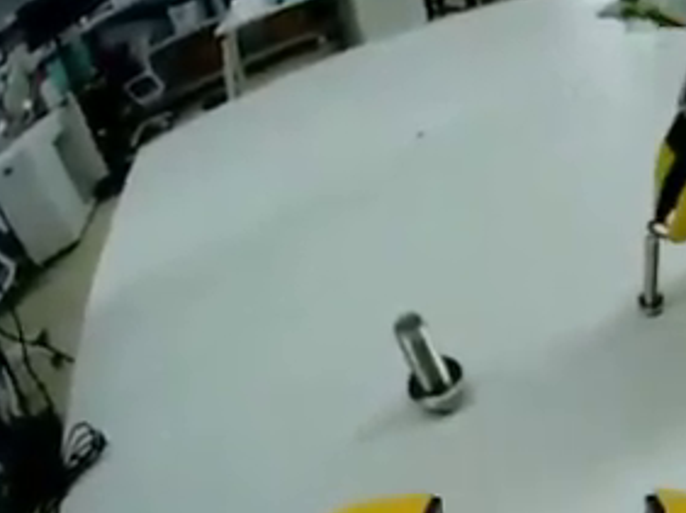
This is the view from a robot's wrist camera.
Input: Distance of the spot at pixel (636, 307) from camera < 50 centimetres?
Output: yes
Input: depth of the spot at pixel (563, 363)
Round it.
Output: 30 centimetres
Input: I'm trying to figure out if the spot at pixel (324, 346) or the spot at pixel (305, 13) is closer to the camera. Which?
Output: the spot at pixel (324, 346)
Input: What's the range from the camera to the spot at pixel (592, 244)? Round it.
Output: 37 centimetres
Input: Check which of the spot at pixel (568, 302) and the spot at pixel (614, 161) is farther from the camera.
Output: the spot at pixel (614, 161)
